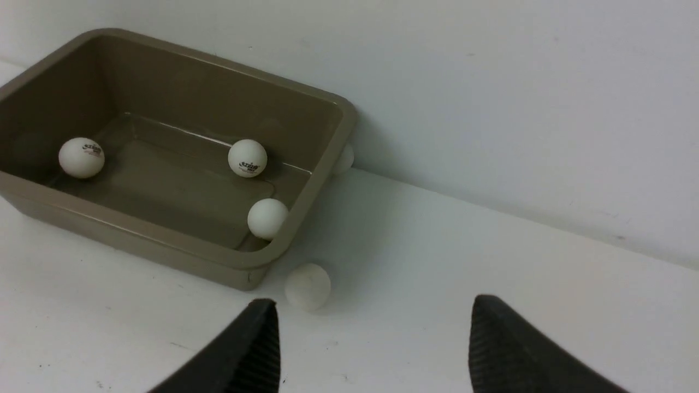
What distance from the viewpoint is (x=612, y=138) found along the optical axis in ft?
1.530

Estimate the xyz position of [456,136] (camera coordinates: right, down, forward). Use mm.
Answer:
(101, -72, 517)

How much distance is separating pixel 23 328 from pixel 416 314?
1.069 feet

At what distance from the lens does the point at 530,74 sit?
1.458ft

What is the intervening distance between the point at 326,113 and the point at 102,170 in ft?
0.793

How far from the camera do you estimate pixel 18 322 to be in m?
0.398

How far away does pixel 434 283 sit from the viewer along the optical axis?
0.481m

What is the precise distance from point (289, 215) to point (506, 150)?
249 mm

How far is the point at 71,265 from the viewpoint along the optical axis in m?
0.440

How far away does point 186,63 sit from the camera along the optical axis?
51.8 centimetres

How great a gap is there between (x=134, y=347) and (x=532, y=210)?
421 millimetres

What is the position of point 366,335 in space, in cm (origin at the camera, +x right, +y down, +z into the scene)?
(0.5, 11.4, 43.4)

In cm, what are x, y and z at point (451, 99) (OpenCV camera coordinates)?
(8.9, -10.4, 48.5)

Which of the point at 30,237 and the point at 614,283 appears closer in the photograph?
the point at 30,237

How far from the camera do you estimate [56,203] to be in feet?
1.214

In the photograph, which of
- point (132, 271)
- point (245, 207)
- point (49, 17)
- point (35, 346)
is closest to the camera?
point (35, 346)

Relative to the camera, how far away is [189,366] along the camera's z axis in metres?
0.086

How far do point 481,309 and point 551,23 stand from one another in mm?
370

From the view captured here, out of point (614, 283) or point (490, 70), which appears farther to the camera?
point (614, 283)

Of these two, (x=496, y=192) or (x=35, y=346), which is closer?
(x=35, y=346)

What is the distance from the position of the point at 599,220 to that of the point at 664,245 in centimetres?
7.5

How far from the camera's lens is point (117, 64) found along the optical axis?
0.545 m

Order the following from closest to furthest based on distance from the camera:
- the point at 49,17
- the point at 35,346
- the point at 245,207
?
1. the point at 35,346
2. the point at 245,207
3. the point at 49,17
